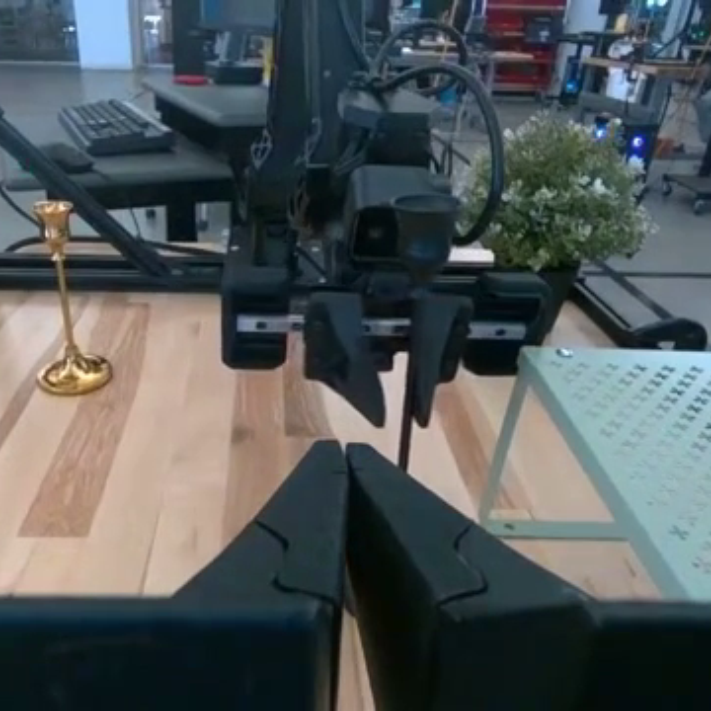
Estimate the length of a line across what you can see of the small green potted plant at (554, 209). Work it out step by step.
Actual span: about 14.0 cm
Endpoints: (495, 256), (621, 157)
Apparent span = sqrt((621 - 495)^2 + (256 - 157)^2) = 160 px
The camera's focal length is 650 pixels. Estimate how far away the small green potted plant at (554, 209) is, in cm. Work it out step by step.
Depth = focal length * actual span / apparent span = 650 * 14.0 / 160 = 56.9 cm
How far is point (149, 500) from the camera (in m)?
0.439
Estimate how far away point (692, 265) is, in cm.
309.7
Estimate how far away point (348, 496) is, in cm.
8.5
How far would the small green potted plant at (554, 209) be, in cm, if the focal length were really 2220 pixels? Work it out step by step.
Depth = focal length * actual span / apparent span = 2220 * 14.0 / 160 = 194.2 cm
